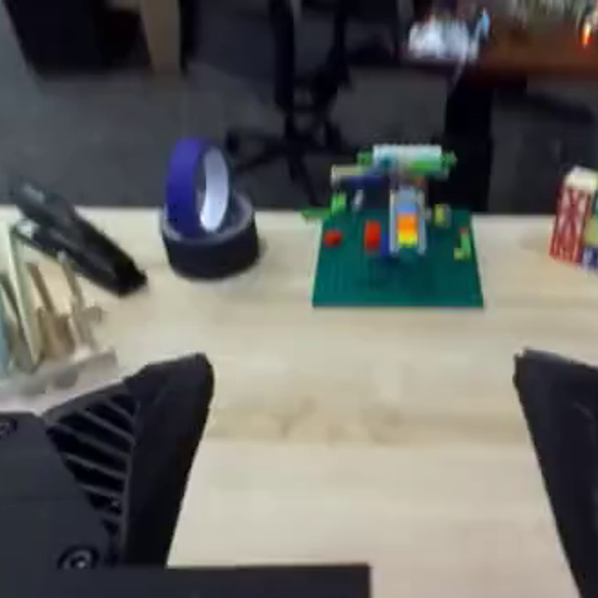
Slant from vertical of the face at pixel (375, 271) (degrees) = 87
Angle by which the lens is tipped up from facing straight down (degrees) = 49
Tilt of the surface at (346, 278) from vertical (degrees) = 88
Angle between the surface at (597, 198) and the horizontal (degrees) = 89
